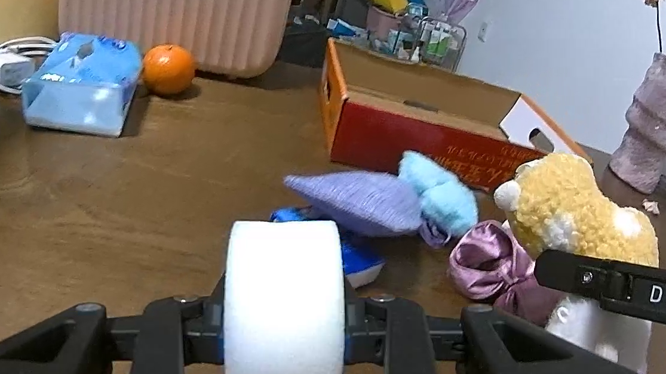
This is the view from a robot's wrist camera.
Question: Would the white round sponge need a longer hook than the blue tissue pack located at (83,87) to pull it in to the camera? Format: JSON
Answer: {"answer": "no"}

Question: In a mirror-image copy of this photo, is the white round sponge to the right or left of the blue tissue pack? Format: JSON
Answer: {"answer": "left"}

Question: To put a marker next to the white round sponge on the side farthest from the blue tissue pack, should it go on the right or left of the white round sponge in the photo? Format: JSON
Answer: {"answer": "right"}

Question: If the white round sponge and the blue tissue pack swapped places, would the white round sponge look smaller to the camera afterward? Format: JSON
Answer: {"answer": "yes"}

